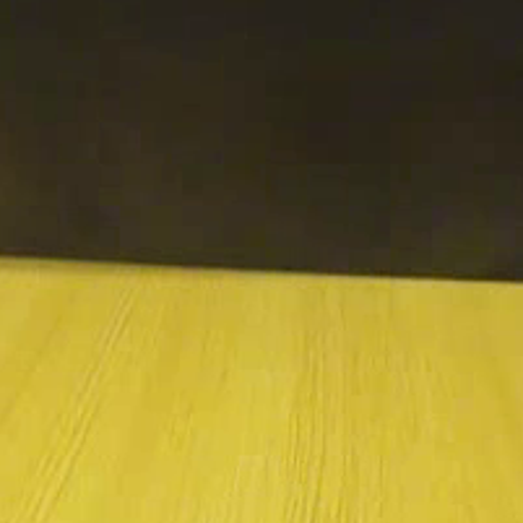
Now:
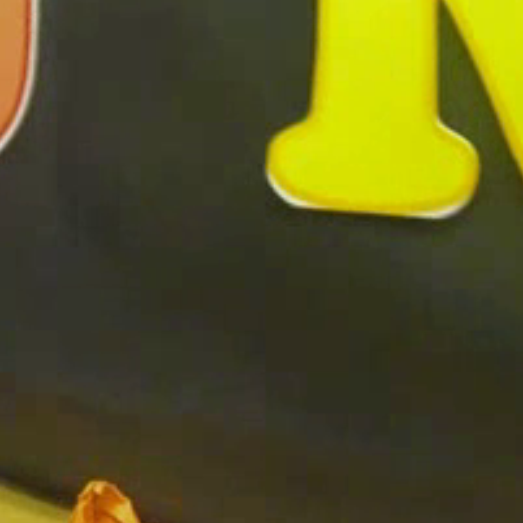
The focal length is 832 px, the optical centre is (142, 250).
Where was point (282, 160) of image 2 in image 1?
out of view
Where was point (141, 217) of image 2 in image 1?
out of view
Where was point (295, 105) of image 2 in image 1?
out of view
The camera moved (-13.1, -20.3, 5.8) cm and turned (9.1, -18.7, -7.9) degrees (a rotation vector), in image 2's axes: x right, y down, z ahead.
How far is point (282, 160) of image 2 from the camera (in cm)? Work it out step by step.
In image 1: out of view, so can't triangulate
Depth ≈ 44.6 cm
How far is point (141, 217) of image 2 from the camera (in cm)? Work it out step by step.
In image 1: out of view, so can't triangulate
Depth ≈ 50.1 cm
